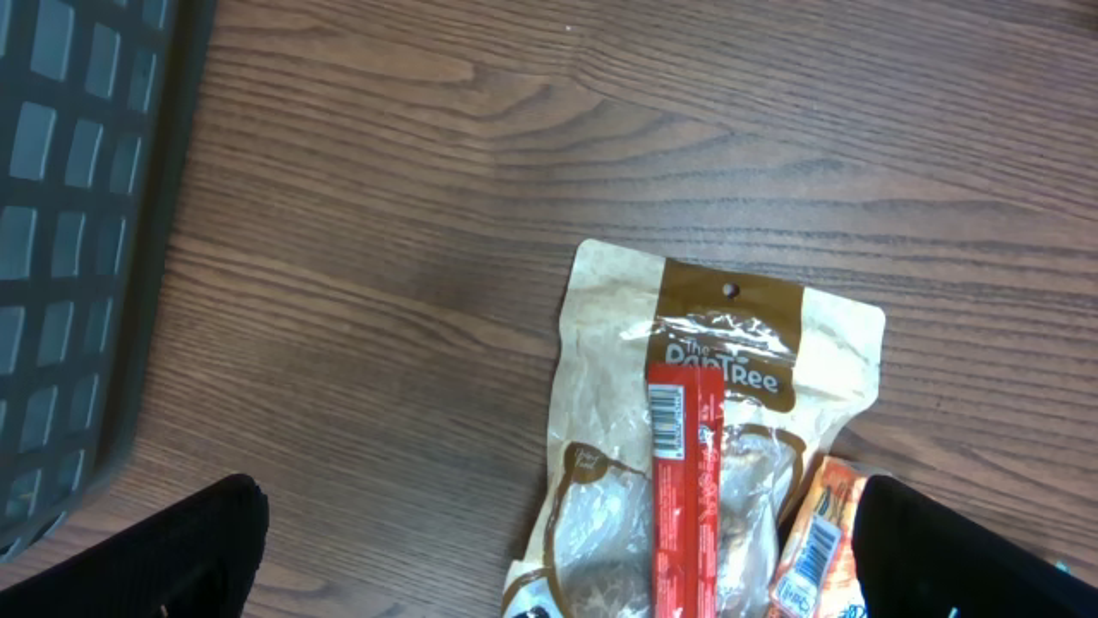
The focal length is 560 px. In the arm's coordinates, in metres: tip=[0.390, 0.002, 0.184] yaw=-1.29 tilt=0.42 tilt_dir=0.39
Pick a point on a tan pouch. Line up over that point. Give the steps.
Tan pouch: at (654, 309)
Where the gripper would land: (566, 364)
Offset right in the image ≈ 0.042 m
Offset up in the image ≈ 0.027 m
Image right, in the arm's axes = (cos(yaw), sin(yaw)) = (cos(-1.29), sin(-1.29)) = (0.277, -0.961)
Image up, in the arm's axes = (-sin(yaw), cos(yaw)) = (0.961, 0.277)
Move = offset right × image right + offset up × image up = 0.042 × (0.277, -0.961) + 0.027 × (0.961, 0.277) = (0.038, -0.033) m
Goal = tip + move = (0.390, 0.002) + (0.038, -0.033) = (0.428, -0.031) m
Length of the move = √(0.038² + (-0.033)²) = 0.050 m
Lined up already (within 0.02 m)? 0.050 ≥ 0.02, so no
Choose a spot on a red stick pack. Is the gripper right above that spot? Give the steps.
Red stick pack: at (683, 387)
Where the gripper would land: (566, 364)
Offset right in the image ≈ 0.052 m
Offset up in the image ≈ -0.006 m
Image right, in the arm's axes = (cos(yaw), sin(yaw)) = (cos(-1.29), sin(-1.29)) = (0.277, -0.961)
Image up, in the arm's axes = (-sin(yaw), cos(yaw)) = (0.961, 0.277)
Move = offset right × image right + offset up × image up = 0.052 × (0.277, -0.961) + (-0.006) × (0.961, 0.277) = (0.009, -0.052) m
Goal = tip + move = (0.390, 0.002) + (0.009, -0.052) = (0.399, -0.050) m
Length of the move = √(0.009² + (-0.052)²) = 0.053 m
Lined up (within 0.02 m)? 0.053 ≥ 0.02, so no
